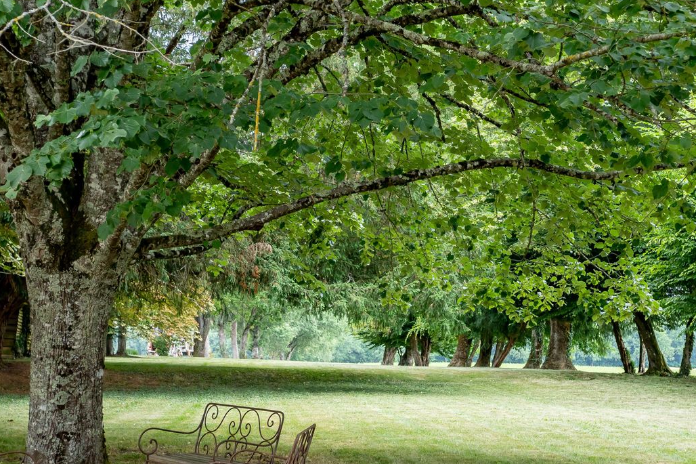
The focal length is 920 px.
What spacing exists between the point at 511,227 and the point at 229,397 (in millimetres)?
12047

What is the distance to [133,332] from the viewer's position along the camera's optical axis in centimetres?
4916

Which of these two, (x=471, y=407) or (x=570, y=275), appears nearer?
(x=570, y=275)

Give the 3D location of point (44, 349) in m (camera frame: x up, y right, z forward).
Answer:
(-1.07, -2.74, 8.50)

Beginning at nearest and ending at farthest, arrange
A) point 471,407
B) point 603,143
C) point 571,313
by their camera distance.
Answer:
point 603,143, point 471,407, point 571,313

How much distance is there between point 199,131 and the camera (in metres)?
6.04

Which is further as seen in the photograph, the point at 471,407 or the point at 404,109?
the point at 471,407

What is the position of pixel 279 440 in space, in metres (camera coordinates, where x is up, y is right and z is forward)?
(-3.07, -0.99, 13.65)

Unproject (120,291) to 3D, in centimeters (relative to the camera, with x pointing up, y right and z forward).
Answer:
(-144, -546, 2251)

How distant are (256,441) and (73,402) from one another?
18.0 feet

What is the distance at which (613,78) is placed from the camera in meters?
6.24

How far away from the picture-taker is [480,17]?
27.5 feet

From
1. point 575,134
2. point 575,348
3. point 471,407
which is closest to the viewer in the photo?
point 575,134

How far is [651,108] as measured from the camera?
6.87 m

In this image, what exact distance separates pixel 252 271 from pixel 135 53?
46.8ft

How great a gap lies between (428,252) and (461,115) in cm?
233

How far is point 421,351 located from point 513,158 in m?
37.6

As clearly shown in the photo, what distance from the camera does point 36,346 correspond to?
28.1 ft

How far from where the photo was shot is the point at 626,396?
2428 centimetres

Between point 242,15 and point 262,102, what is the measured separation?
9.43 ft

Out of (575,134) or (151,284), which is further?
(151,284)

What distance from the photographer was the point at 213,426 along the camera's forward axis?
1543 cm

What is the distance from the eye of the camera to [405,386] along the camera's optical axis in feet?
88.7
